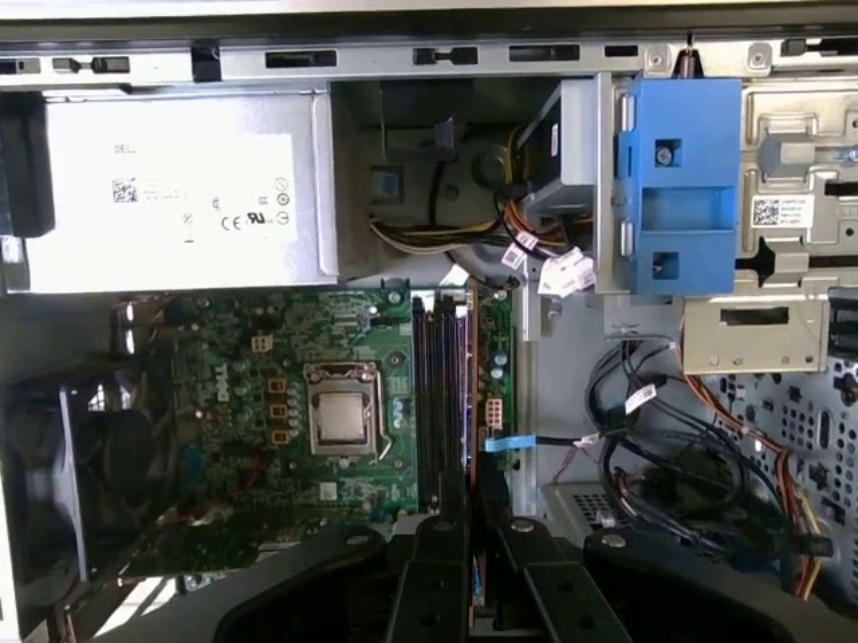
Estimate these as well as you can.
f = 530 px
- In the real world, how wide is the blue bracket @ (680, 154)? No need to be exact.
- 4 cm
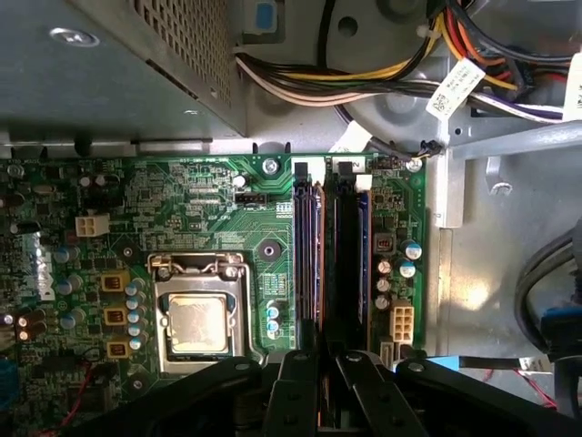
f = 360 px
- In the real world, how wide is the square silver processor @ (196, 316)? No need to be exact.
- 3 cm
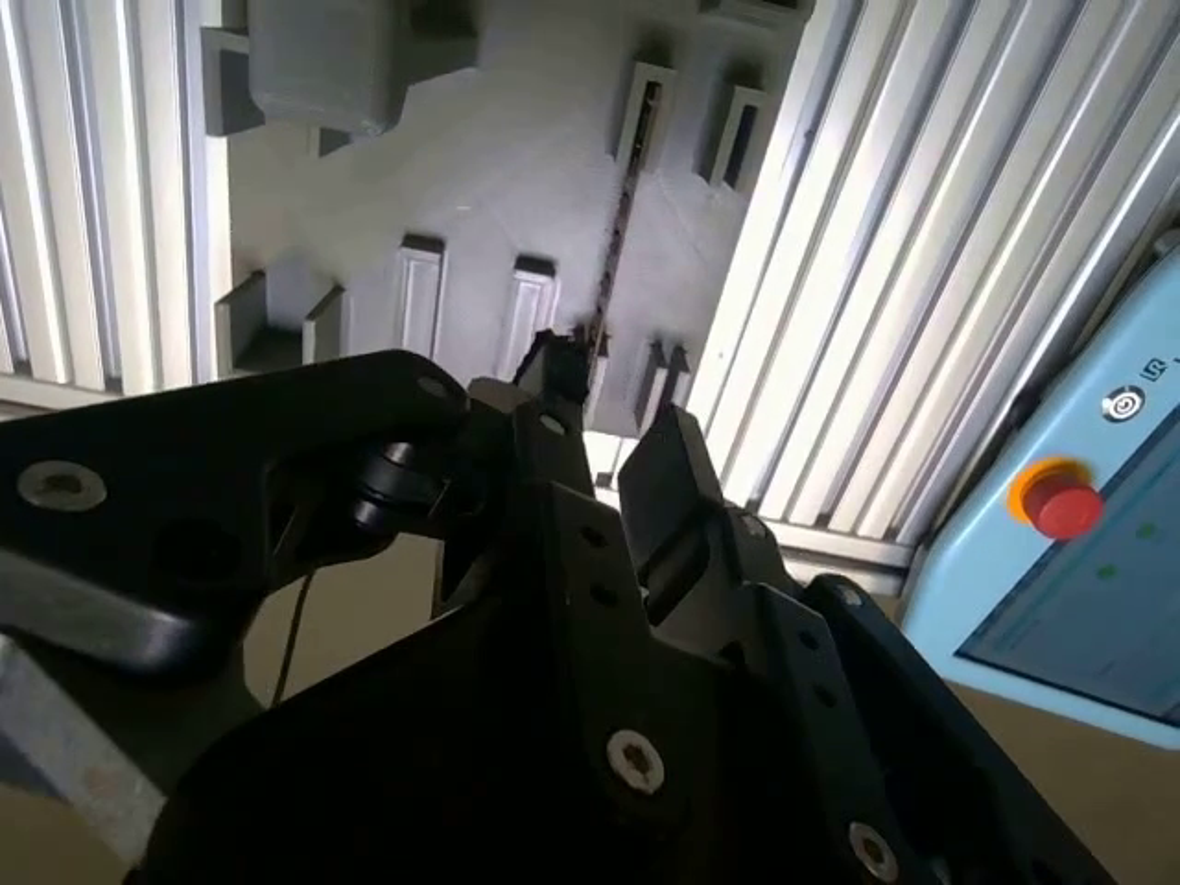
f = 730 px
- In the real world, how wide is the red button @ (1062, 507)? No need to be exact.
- 3 cm
